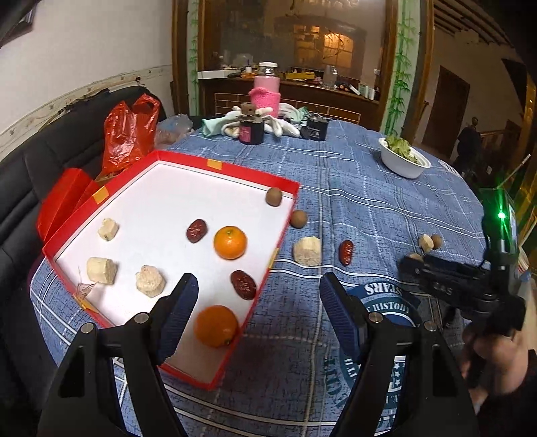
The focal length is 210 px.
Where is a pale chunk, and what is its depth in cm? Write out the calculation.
Pixel: (306, 250)
Edges: (292, 251), (321, 251)
Span in pixels = 321 - 292 = 29 px
Physical span ~ 2.9 cm
Distance from the camera = focal length * physical span / span in pixels = 210 * 2.9 / 29 = 21.0 cm
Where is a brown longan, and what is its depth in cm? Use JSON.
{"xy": [274, 196], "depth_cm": 26.6}
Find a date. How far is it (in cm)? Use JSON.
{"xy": [346, 252], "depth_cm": 21.0}
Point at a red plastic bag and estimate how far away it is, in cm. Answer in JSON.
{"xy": [129, 129], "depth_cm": 68.3}
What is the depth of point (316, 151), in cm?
41.9
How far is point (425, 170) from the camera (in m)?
0.44
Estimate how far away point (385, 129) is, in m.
1.13
